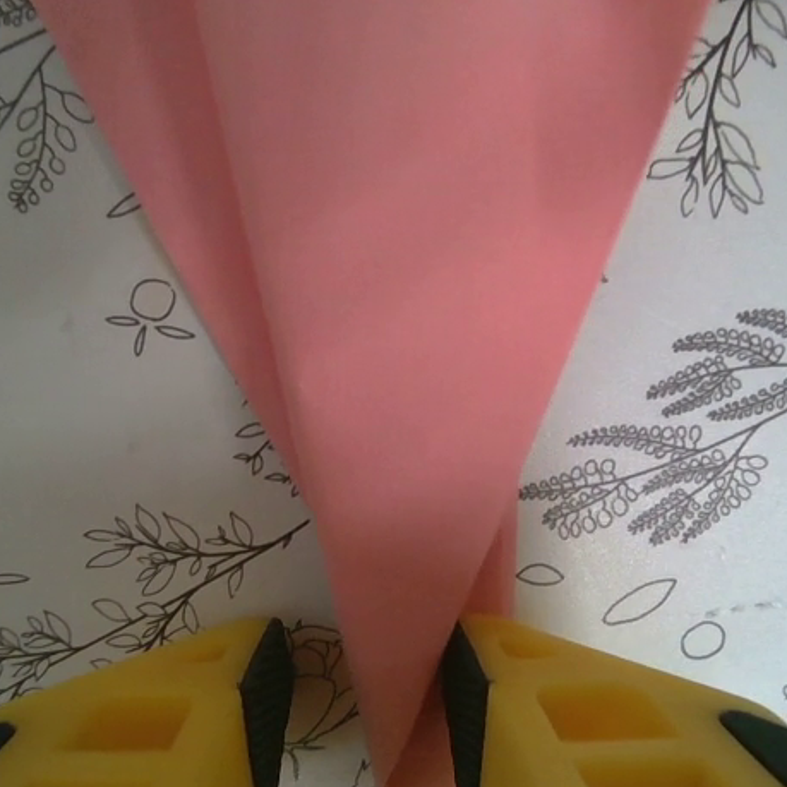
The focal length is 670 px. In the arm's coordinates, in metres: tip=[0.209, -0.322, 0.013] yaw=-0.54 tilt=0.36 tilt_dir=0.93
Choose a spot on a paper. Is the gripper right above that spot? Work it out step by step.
Paper: at (366, 170)
Going straight down, the gripper lands at: (363, 646)
Gap right in the picture ≈ 0.001 m
Gap up in the picture ≈ 0.064 m
Picture right, in the arm's axes = (cos(yaw), sin(yaw)) = (cos(-0.54), sin(-0.54)) = (0.858, -0.514)
Picture up, in the arm's axes = (-sin(yaw), cos(yaw)) = (0.514, 0.858)
Move = gap right * picture right + gap up * picture up = 0.001 * (0.858, -0.514) + 0.064 * (0.514, 0.858) = (0.034, 0.054) m
Target = tip + move = (0.209, -0.322) + (0.034, 0.054) = (0.243, -0.268) m
Length of the move = sqrt(0.034^2 + 0.054^2) = 0.064 m
Lined up (within 0.02 m)? 0.064 >= 0.02, so no
